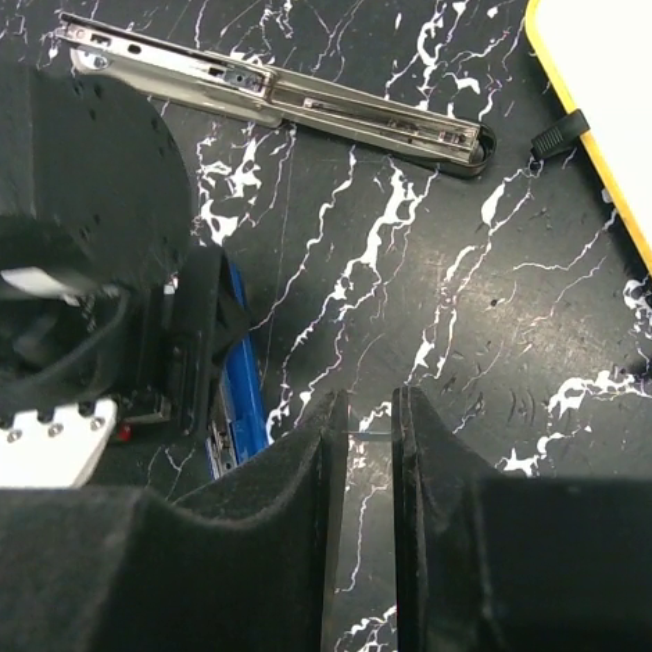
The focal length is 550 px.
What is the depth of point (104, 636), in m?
0.029
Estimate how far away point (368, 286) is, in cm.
34.4
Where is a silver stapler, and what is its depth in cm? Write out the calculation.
Pixel: (269, 89)
Opposite edges: (64, 42), (493, 154)
Size in the image = sqrt((493 - 64)^2 + (154 - 42)^2) = 443 px
Real size: about 28.5 cm
Depth = focal length * real size / size in the image = 550 * 28.5 / 443 = 35.4 cm
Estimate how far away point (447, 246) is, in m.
0.339
